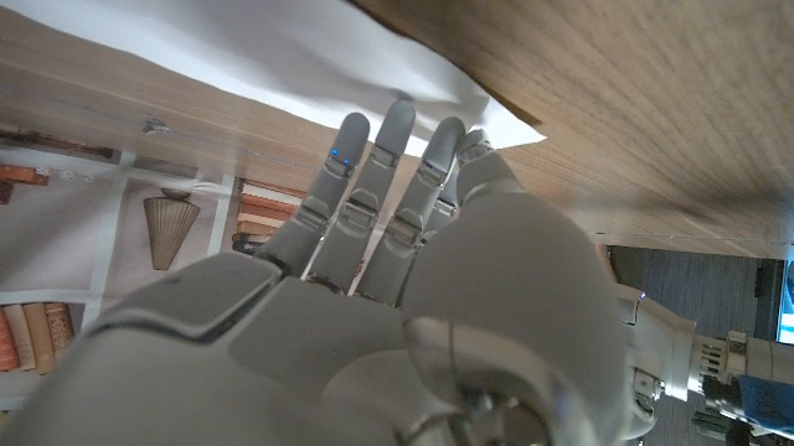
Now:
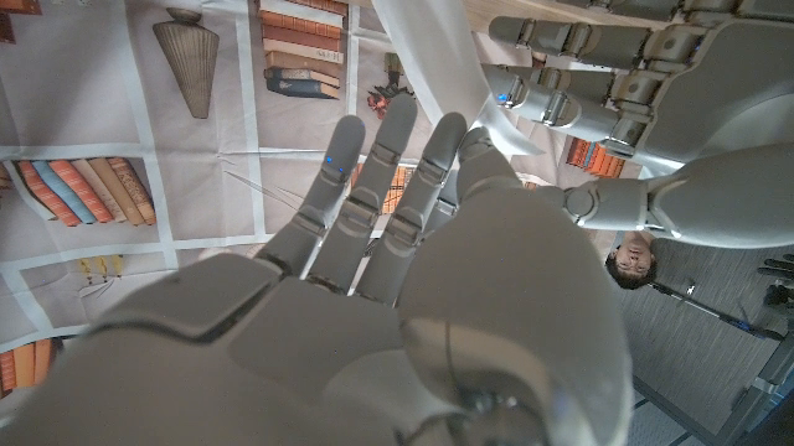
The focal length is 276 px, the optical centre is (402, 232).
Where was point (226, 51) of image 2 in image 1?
[203, 219]
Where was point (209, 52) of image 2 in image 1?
[187, 219]
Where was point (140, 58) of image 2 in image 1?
[122, 221]
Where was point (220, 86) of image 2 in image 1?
[189, 244]
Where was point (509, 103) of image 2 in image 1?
hidden
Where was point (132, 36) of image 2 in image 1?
[122, 206]
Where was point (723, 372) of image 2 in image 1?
out of view
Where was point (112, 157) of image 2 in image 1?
[51, 303]
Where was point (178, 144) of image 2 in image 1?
[128, 291]
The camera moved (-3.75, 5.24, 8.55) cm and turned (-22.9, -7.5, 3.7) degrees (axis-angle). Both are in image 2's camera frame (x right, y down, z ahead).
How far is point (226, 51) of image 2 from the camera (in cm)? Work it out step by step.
Match in image 1: (203, 219)
Lens distortion: small, but non-square pixels can throw off triangulation
Depth by eye ≈ 43.4 cm
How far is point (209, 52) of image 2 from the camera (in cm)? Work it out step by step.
Match in image 1: (187, 219)
Lens distortion: small, but non-square pixels can throw off triangulation
Depth by eye ≈ 42.7 cm
